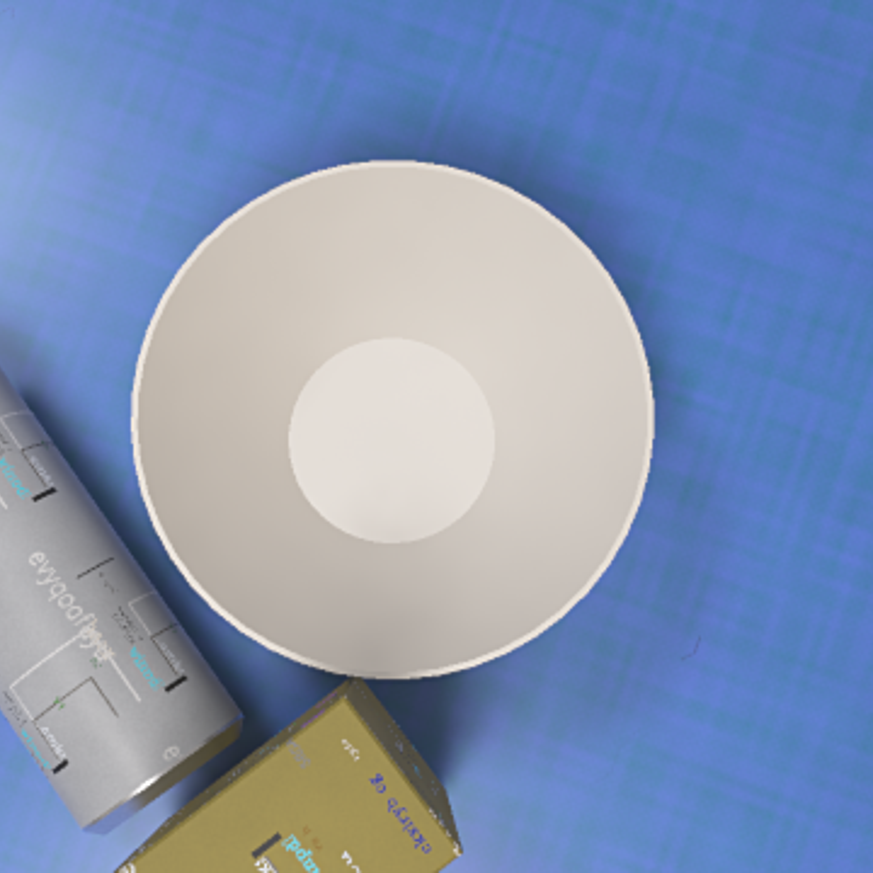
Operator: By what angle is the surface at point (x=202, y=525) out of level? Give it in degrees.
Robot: 60°
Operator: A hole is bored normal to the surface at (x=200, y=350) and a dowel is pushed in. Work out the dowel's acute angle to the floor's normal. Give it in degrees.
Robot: 60°
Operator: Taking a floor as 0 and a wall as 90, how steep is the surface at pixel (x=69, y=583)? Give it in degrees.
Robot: 27°
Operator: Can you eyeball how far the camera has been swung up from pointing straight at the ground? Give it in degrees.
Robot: 7°
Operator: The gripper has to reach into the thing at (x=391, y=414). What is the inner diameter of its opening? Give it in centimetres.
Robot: 13cm
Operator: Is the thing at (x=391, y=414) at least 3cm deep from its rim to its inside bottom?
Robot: yes
